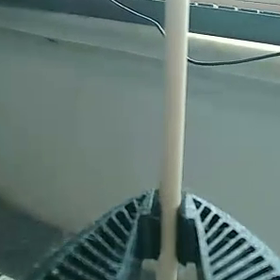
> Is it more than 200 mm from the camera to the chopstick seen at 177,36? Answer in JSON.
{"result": false}
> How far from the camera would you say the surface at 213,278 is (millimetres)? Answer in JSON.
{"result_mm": 91}
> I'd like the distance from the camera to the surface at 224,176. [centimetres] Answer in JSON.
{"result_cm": 42.9}
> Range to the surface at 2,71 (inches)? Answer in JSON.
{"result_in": 24.1}
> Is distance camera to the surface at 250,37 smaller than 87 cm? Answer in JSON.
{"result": true}
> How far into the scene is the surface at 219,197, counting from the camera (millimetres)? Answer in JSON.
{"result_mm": 438}
